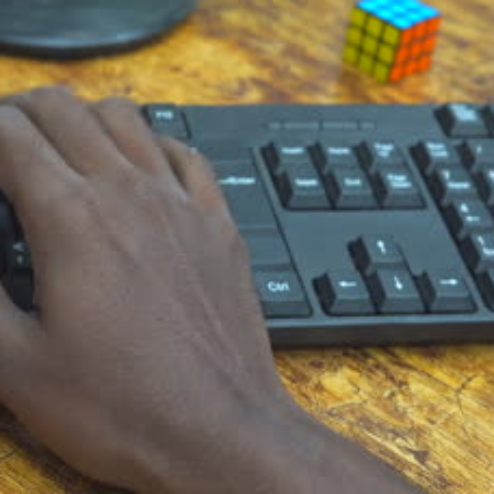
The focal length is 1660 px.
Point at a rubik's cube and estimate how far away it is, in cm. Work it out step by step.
Location: (391, 35)
Opposite edges: (345, 53), (438, 20)
Size in the image = sqrt((438 - 345)^2 + (53 - 20)^2) = 99 px
True size: about 4.2 cm
Depth = focal length * true size / size in the image = 1660 * 4.2 / 99 = 70.4 cm
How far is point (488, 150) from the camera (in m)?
0.613
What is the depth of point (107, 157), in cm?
56.7
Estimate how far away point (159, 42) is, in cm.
72.9
